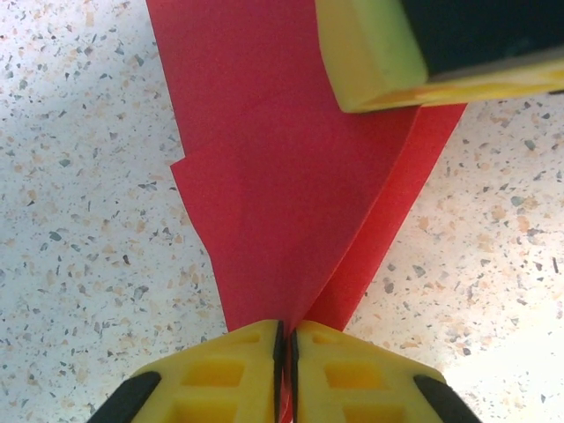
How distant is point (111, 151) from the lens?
0.388ft

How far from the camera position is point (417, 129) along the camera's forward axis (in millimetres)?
96

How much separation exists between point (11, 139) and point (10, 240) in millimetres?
37

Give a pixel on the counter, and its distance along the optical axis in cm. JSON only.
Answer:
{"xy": [79, 264], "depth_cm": 11.9}

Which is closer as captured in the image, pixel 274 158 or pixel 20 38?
pixel 274 158

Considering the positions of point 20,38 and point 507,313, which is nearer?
point 507,313

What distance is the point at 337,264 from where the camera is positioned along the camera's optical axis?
0.098 m

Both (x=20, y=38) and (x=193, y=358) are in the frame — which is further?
(x=20, y=38)

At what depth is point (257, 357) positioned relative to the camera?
0.069m

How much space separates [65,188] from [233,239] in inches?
2.61

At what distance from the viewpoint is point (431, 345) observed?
9.8cm

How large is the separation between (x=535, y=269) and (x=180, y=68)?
0.402 ft

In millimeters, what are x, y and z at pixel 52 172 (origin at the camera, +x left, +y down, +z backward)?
(83, -14, -122)

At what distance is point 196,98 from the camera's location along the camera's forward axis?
110 mm

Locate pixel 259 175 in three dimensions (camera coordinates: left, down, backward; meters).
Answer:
(0.007, -0.011, -0.104)

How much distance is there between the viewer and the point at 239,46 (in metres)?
0.107

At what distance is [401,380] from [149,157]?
9.8 centimetres

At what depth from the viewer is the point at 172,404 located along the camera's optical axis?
0.182 ft
